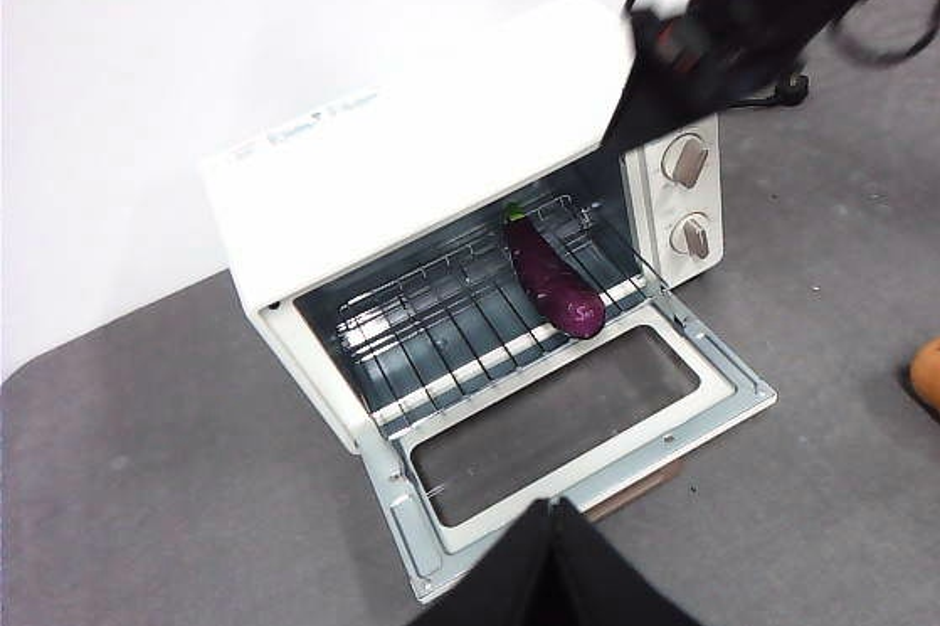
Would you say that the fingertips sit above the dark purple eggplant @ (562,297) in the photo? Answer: No.
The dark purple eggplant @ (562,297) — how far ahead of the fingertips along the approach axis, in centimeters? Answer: The dark purple eggplant @ (562,297): 44.3 cm.
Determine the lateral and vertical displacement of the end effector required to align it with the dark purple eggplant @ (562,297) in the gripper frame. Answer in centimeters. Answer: Go 0.7 cm to the right and 7.6 cm down.
